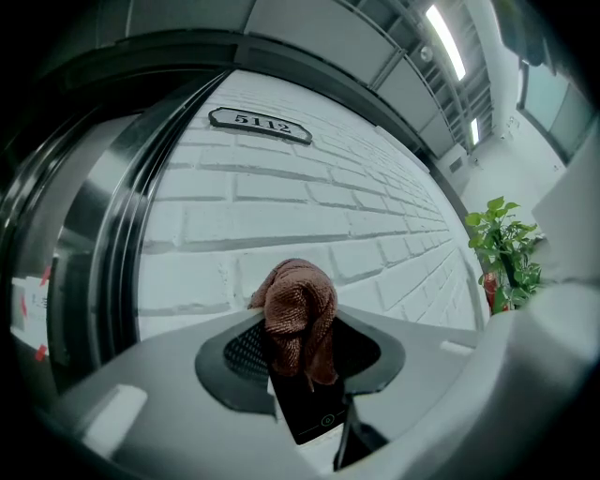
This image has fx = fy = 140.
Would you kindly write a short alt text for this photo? A fisheye view of a brown cloth held by a gripper near a white wall, with a leafy plant to the right.
Depth-wise, the bunched brown cloth @ (298, 315) or the spot at pixel (351, 118): which comes first? The bunched brown cloth @ (298, 315)
how far apart the bunched brown cloth @ (298, 315) and the spot at pixel (377, 194)
Answer in centimeters. 39.3 centimeters
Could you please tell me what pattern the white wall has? A brick pattern
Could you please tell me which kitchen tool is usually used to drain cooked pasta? A colander
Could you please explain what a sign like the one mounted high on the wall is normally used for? It is normally used to identify a room or address by its number.
What's nearer the camera in this picture, the spot at pixel (377, 194) or the spot at pixel (382, 171)? The spot at pixel (377, 194)
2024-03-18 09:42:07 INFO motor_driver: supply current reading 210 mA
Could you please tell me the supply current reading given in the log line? 210 mA
distance camera the spot at pixel (371, 241)
Answer in centimeters. 25.1 centimeters
